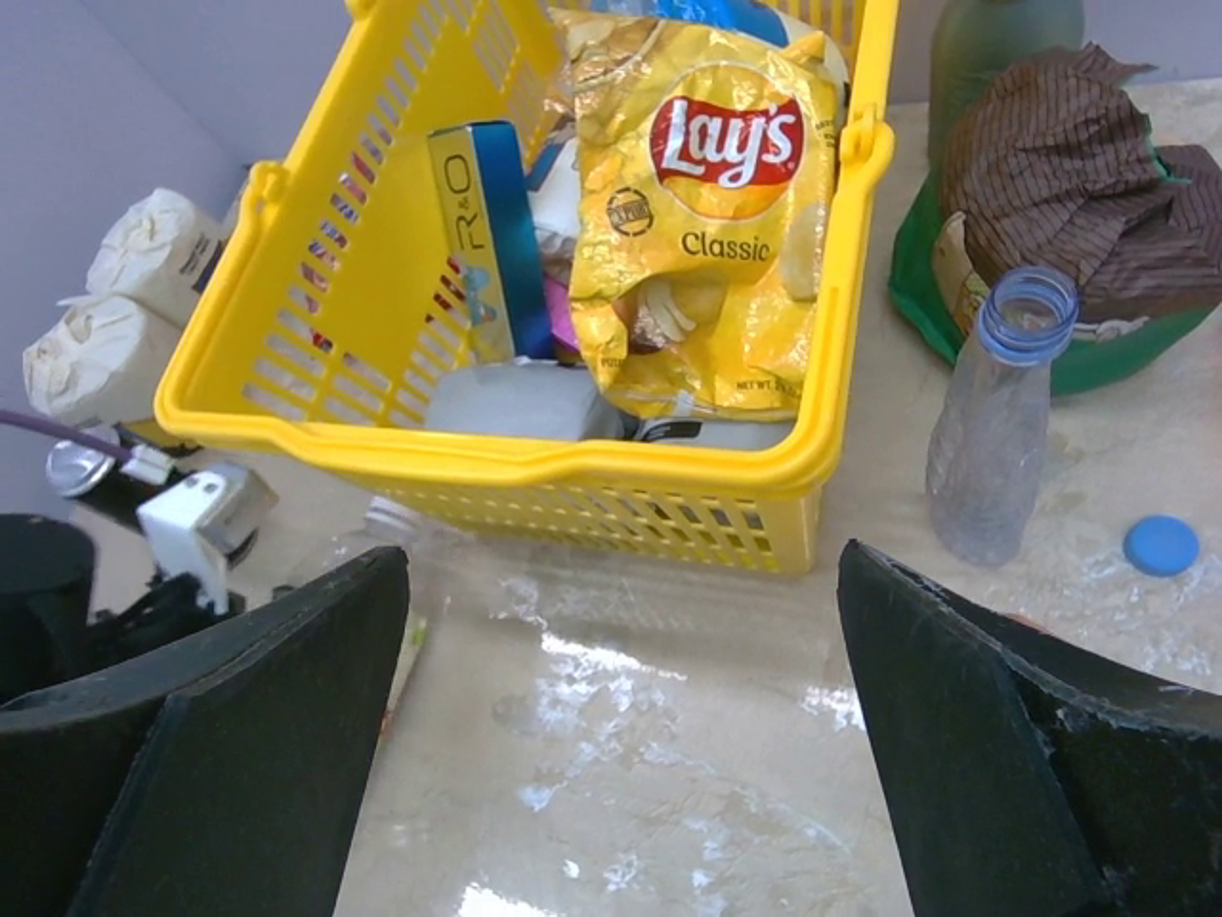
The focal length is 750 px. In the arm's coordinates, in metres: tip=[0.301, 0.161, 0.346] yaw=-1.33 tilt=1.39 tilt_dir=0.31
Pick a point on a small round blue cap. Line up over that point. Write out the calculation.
Small round blue cap: at (1159, 545)
Going straight down, the gripper lands at: (819, 764)
Gap right in the image ≈ 0.196 m
Gap up in the image ≈ 0.101 m
Image right, in the arm's axes = (cos(yaw), sin(yaw)) = (cos(-1.33), sin(-1.33)) = (0.238, -0.971)
Image up, in the arm's axes = (-sin(yaw), cos(yaw)) = (0.971, 0.238)
Move = gap right × image right + gap up × image up = 0.196 × (0.238, -0.971) + 0.101 × (0.971, 0.238) = (0.145, -0.166) m
Goal = tip + move = (0.301, 0.161) + (0.145, -0.166) = (0.446, -0.005) m
Length of the move = √(0.145² + (-0.166)²) = 0.220 m
Lined up before moving (within 0.02 m)? 0.220 ≥ 0.02, so no
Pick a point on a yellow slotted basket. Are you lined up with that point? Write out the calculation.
Yellow slotted basket: at (287, 430)
Going straight down, the gripper lands at: (819, 764)
Gap right in the image ≈ -0.179 m
Gap up in the image ≈ 0.111 m
Image right, in the arm's axes = (cos(yaw), sin(yaw)) = (cos(-1.33), sin(-1.33)) = (0.238, -0.971)
Image up, in the arm's axes = (-sin(yaw), cos(yaw)) = (0.971, 0.238)
Move = gap right × image right + gap up × image up = -0.179 × (0.238, -0.971) + 0.111 × (0.971, 0.238) = (0.065, 0.200) m
Goal = tip + move = (0.301, 0.161) + (0.065, 0.200) = (0.366, 0.361) m
Length of the move = √(0.065² + 0.200²) = 0.210 m
Lined up (within 0.02 m)? 0.210 ≥ 0.02, so no
